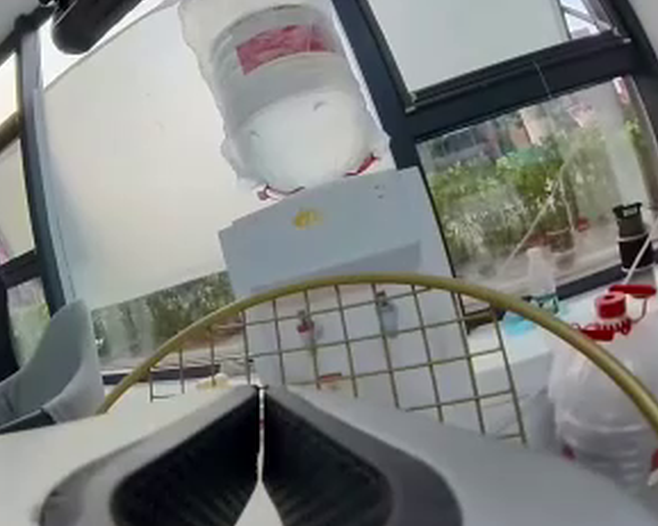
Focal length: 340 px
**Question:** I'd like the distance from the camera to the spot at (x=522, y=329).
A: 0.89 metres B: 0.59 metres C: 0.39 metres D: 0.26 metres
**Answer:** A

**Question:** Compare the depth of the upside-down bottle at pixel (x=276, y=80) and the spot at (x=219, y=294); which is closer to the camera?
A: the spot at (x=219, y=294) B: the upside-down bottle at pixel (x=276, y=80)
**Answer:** B

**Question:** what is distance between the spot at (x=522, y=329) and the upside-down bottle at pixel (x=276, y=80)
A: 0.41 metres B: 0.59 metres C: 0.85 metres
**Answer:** C

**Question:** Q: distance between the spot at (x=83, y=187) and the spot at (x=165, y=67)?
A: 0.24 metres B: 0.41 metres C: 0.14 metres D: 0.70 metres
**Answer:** D

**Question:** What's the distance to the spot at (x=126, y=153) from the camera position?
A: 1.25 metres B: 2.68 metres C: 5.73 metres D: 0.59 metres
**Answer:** A

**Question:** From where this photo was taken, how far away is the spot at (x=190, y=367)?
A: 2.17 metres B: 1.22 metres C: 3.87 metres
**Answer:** B

